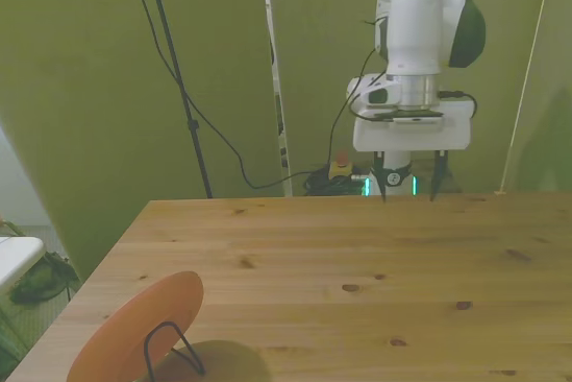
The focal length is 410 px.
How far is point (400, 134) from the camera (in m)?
0.685
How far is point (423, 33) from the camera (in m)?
0.597
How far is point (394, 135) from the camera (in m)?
0.687
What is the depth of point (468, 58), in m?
0.691
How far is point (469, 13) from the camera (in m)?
0.667
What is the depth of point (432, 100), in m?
0.645
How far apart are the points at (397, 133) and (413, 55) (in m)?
0.123
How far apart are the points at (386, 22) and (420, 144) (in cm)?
20.4
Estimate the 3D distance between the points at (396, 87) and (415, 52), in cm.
5.5
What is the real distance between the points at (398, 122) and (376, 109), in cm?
4.6
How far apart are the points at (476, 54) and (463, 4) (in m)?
0.087
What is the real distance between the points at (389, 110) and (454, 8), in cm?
20.7
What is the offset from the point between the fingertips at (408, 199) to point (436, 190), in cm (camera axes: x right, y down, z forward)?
4.4, -1.5, -2.3
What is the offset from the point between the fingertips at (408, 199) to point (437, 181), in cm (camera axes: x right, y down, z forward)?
4.4, -3.1, -3.1
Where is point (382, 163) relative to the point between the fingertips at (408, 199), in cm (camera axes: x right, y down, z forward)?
-5.3, -6.2, -3.7
